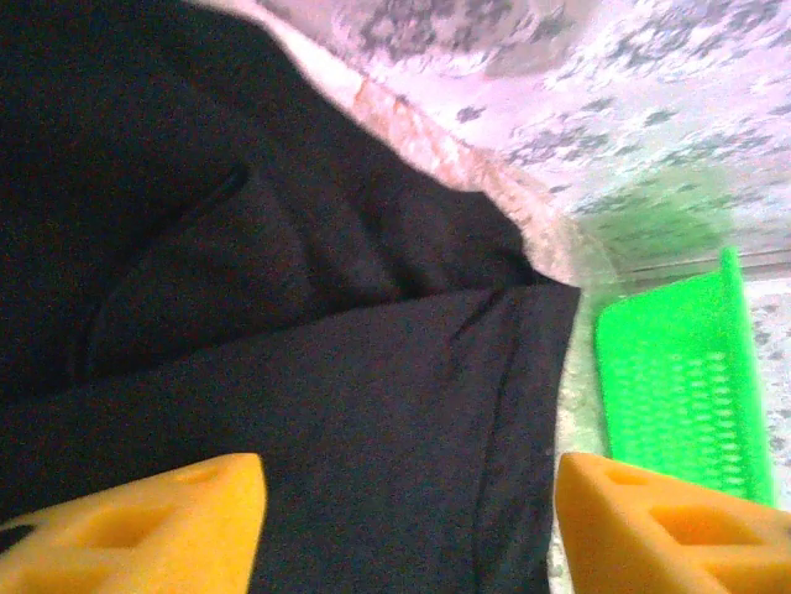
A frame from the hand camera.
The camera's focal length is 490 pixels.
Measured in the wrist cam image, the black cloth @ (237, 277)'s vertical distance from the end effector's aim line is 2.6 centimetres up.
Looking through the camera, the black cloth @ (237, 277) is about 11.5 centimetres away.
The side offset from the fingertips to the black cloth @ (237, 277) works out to 4.1 centimetres left.
